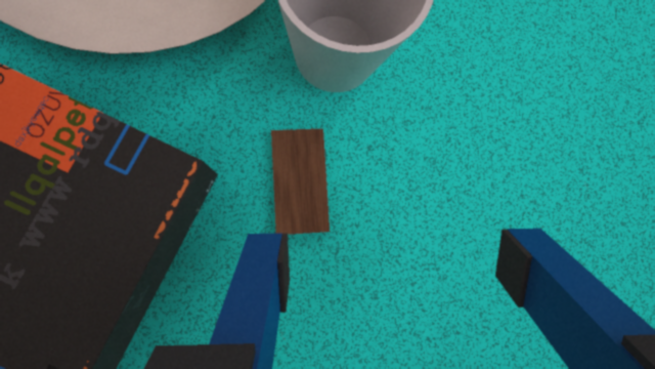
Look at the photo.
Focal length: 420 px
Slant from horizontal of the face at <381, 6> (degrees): 82°
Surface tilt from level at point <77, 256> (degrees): 0°
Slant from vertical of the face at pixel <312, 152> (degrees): 90°
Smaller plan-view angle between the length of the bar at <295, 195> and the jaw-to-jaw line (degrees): 87°
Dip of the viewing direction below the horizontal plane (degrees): 81°
